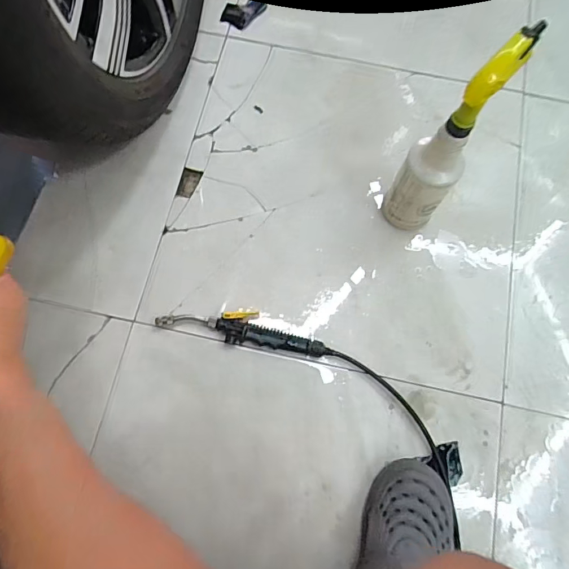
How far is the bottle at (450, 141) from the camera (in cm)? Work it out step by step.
Edges: (543, 19), (392, 226)
Physical span ≈ 37.3 cm
Span in pixels = √((543 − 392)² + (226 − 19)²) = 256 px
Focal length ≈ 430 px
Distance = focal length × physical span ÷ span in pixels = 430 × 37.3 ÷ 256 = 62.7 cm
